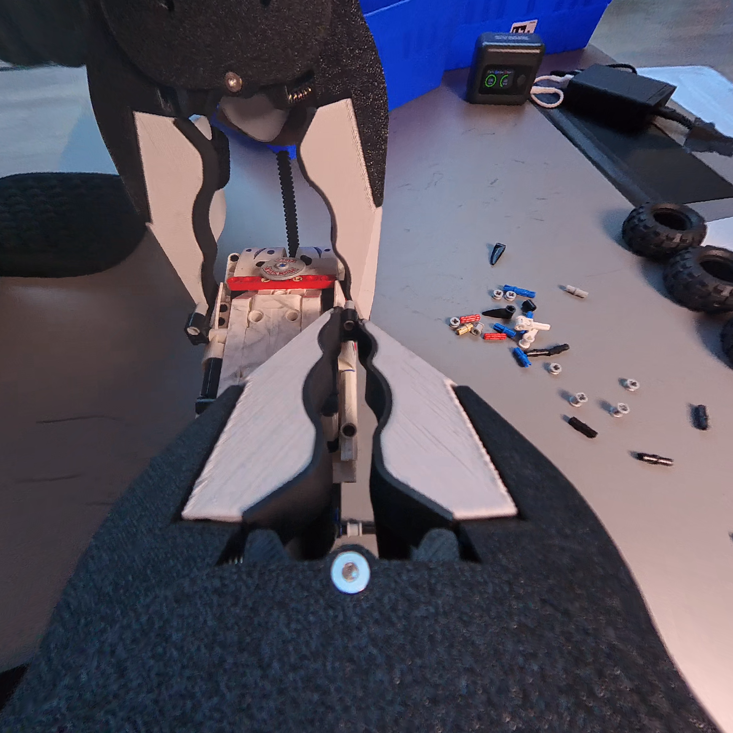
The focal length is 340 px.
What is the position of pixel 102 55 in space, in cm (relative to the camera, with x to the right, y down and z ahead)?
(-9.1, -10.7, 10.9)

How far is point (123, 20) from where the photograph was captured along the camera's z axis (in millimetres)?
102

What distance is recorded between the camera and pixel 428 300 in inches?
10.57

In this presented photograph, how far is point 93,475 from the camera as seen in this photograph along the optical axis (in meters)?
0.196

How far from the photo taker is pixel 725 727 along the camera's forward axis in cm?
15.6

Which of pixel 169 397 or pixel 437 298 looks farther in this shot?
pixel 437 298

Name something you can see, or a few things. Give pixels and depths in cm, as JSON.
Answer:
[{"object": "desk", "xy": [453, 221], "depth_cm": 31.7}, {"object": "white lego model", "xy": [263, 322], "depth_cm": 15.6}]

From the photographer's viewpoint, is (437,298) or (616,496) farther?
(437,298)

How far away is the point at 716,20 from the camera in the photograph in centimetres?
253.2

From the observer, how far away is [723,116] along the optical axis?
90.2 centimetres

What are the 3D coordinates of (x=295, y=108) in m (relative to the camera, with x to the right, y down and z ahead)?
(-0.031, -0.111, 0.140)

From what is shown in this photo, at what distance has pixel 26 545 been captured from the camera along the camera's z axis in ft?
0.583

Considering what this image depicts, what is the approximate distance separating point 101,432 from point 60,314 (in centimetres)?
11.8

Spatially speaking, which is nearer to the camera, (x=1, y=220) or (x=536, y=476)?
(x=536, y=476)

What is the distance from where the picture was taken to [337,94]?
4.72 inches

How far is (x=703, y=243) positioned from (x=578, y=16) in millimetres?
428

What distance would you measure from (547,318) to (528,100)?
0.362 m
